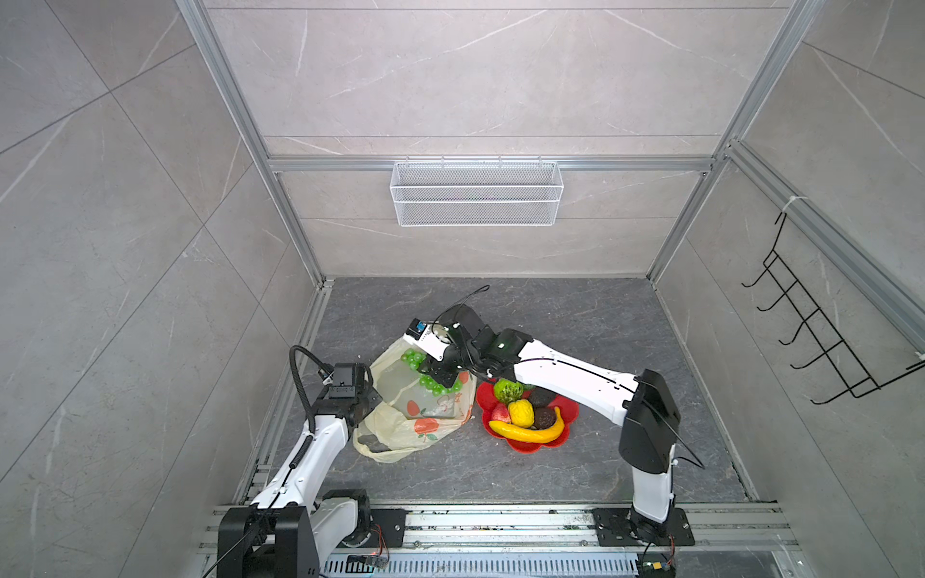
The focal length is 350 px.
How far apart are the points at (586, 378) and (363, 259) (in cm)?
92.6
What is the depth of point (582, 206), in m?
1.054
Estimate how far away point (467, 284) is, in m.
1.216
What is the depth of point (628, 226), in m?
1.107
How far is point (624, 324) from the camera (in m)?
1.108
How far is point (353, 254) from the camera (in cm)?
119.7
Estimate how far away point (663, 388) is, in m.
0.493
